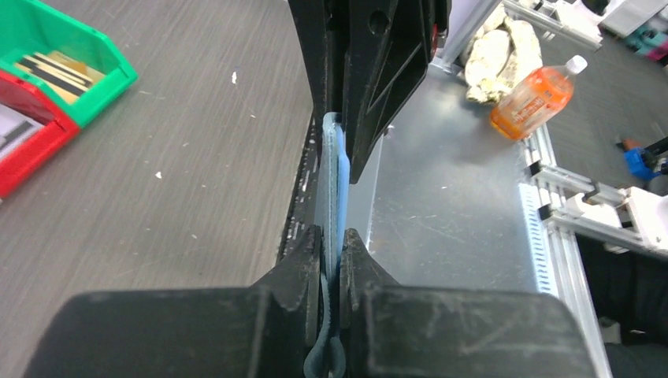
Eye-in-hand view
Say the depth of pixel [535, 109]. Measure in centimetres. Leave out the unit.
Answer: 71.1
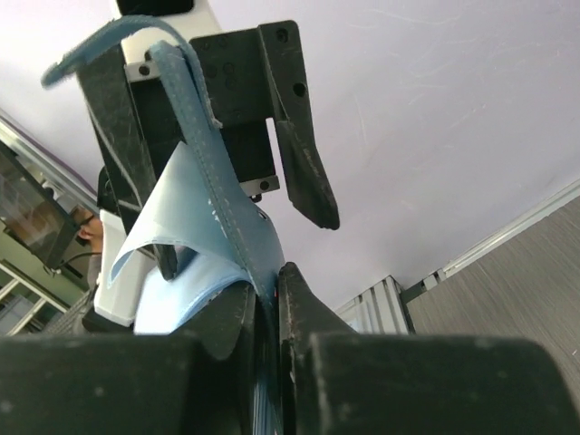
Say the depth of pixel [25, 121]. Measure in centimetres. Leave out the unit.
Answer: 66.0
